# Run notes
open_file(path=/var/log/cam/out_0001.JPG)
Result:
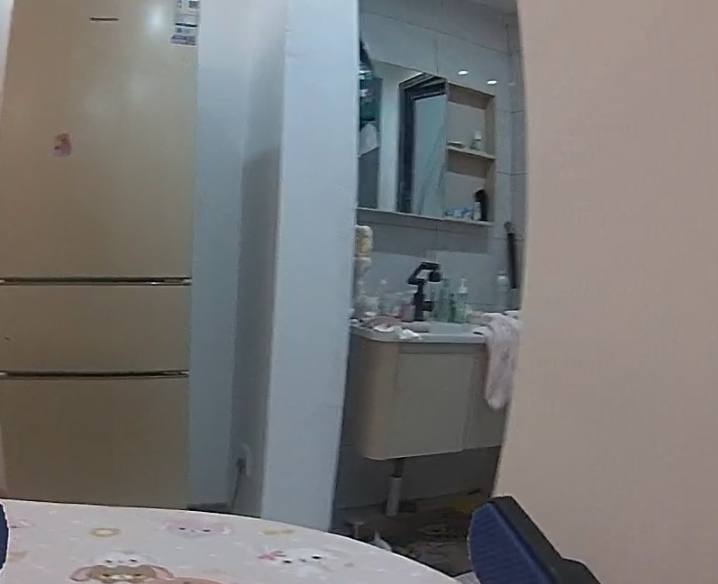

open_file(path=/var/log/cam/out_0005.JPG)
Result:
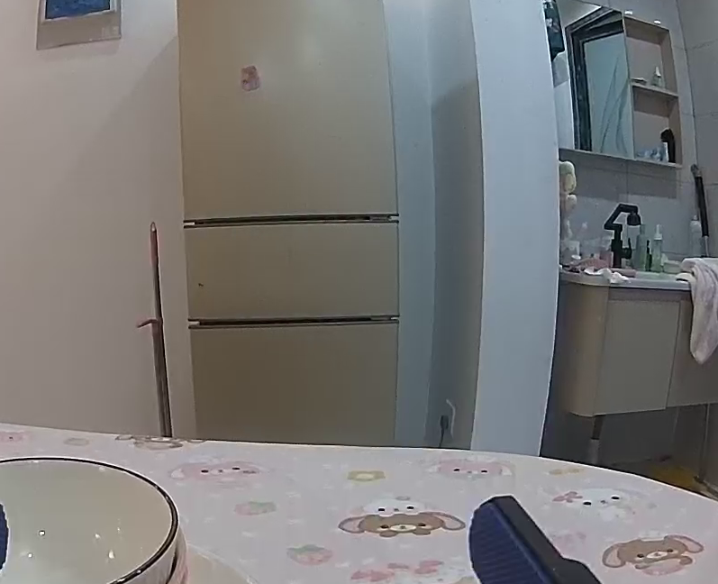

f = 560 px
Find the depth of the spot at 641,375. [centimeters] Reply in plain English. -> About 158 centimeters from the camera.
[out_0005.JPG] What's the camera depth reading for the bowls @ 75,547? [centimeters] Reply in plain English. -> It's 19 centimeters away.
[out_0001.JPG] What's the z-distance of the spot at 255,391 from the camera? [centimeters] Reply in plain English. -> Depth: 172 centimeters.
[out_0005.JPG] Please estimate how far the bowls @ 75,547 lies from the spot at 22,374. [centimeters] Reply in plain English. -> About 187 centimeters apart.
